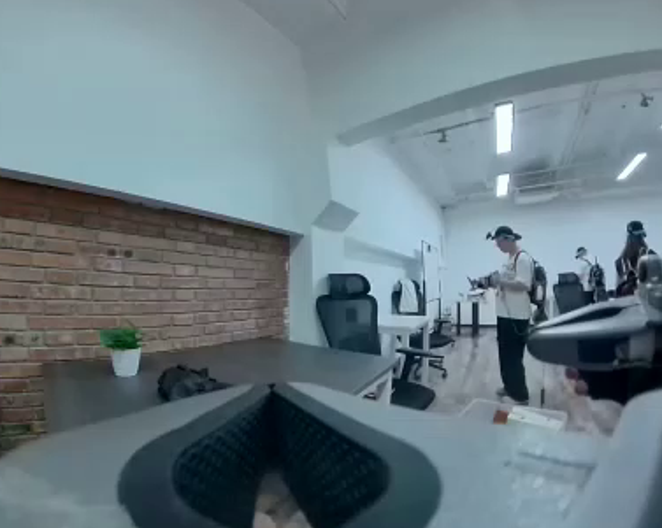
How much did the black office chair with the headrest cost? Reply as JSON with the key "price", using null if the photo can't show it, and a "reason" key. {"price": null, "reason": "The photo doesn't show what the chair cost."}
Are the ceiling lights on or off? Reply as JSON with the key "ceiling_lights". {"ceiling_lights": "on"}
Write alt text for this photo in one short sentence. A gripper's view of a bright office with a brick wall, desks, chairs and people wearing caps and backpacks.
Report the depth difference of pixel (489, 362) with respect to the plant located at (125, 342). 2.91 meters
